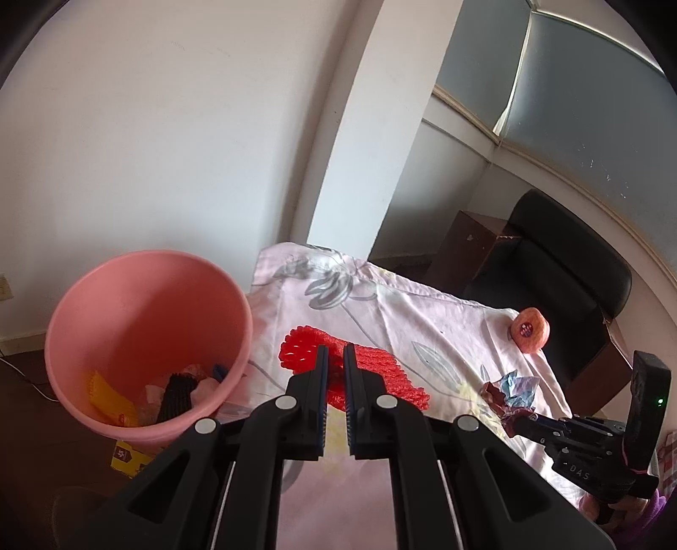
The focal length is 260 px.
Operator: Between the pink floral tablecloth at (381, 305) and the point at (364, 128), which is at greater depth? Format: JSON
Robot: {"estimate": "point at (364, 128)"}
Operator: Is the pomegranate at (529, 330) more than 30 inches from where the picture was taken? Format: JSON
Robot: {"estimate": false}
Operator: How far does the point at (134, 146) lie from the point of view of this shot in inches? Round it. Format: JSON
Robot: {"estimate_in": 15}
